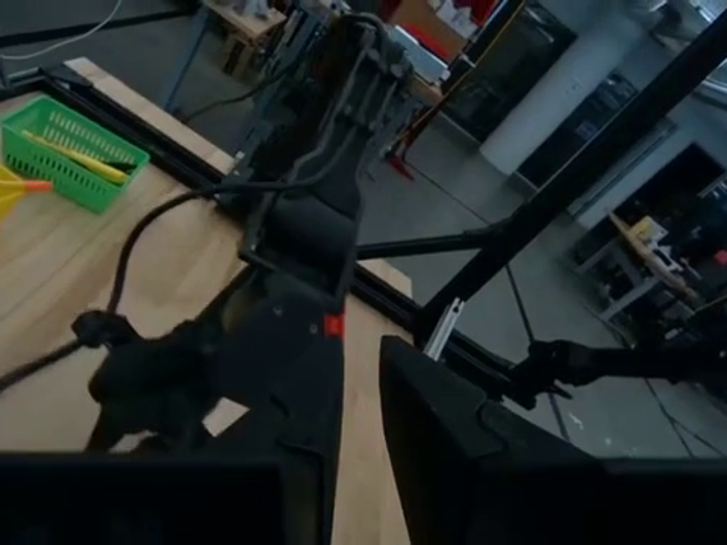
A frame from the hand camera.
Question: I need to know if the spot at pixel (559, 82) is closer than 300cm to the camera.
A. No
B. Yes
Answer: A.

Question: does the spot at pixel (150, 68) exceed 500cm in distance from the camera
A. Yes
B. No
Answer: B.

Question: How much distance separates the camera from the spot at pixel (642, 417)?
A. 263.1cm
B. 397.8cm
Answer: B.

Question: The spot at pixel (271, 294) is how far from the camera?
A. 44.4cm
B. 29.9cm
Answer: B.

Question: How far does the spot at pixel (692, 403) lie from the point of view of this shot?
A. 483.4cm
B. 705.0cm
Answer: A.

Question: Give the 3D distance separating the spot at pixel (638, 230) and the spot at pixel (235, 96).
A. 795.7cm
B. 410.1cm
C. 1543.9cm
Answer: B.

